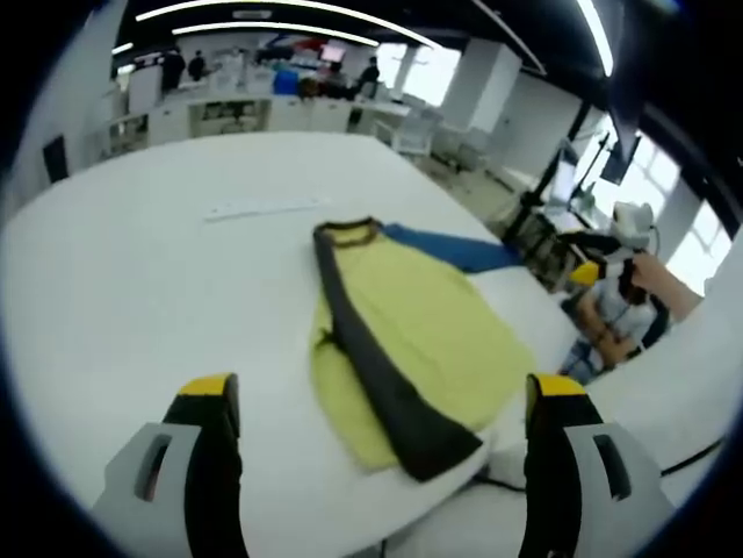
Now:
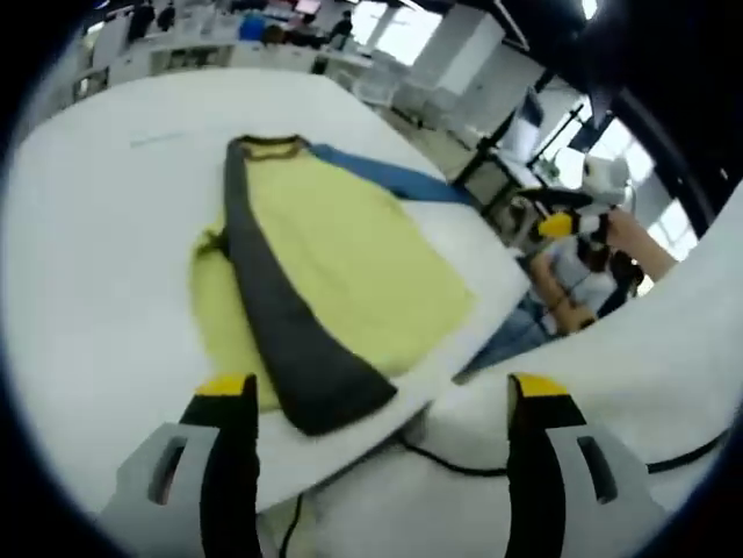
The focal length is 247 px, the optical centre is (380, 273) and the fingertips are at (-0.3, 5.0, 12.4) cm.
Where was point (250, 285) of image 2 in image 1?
[367, 373]
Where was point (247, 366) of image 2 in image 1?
[370, 436]
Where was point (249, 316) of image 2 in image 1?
[369, 399]
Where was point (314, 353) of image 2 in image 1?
[417, 418]
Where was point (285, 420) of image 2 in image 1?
[400, 472]
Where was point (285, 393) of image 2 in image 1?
[400, 452]
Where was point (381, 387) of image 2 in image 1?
[469, 440]
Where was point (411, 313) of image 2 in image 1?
[486, 378]
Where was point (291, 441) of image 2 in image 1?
[405, 486]
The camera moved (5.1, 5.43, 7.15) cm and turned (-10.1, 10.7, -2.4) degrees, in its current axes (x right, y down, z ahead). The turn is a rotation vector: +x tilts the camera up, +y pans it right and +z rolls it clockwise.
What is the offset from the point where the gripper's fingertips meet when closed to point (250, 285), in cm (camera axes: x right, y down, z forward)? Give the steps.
Same point in image 1: (367, 373)
Lens distortion: too large to triangulate
Depth ≈ 21.2 cm
Right of the camera ≈ -12.5 cm
Down from the camera ≈ 1.1 cm
From the fingertips = (right, down, depth) − fingertips = (-12.5, 1.1, 21.2) − (-0.3, 5.0, 12.4) = (-12.2, -3.9, 8.8) cm
Between the fingers? no
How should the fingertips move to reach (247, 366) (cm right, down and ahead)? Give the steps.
Same point in image 1: (370, 436)
Lens distortion: too large to triangulate
Depth ≈ 18.4 cm
Right of the camera ≈ -11.8 cm
Down from the camera ≈ 8.2 cm
From the fingertips = (right, down, depth) − fingertips = (-11.8, 8.2, 18.4) − (-0.3, 5.0, 12.4) = (-11.5, 3.2, 6.0) cm
Between the fingers? no
